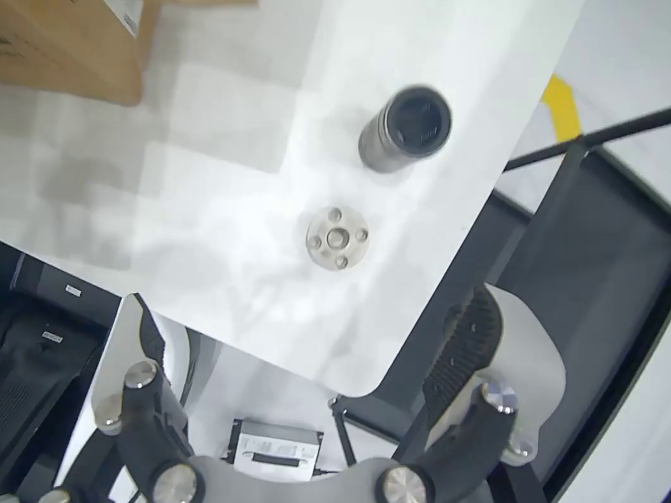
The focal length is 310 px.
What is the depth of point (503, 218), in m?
0.853
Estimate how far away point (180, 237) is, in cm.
28.5
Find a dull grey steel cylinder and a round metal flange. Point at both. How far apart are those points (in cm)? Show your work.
Dull grey steel cylinder: pixel (414, 123), depth ≈ 22.9 cm
Round metal flange: pixel (337, 237), depth ≈ 27.8 cm
Offset across the image ≈ 9.9 cm
Depth offset = 27.8 − 22.9 = 4.9 cm
Straight-line distance = √(offset across the image² + depth offset²) = √(9.9² + 4.9²) = 11.0 cm
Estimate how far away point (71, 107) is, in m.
0.257
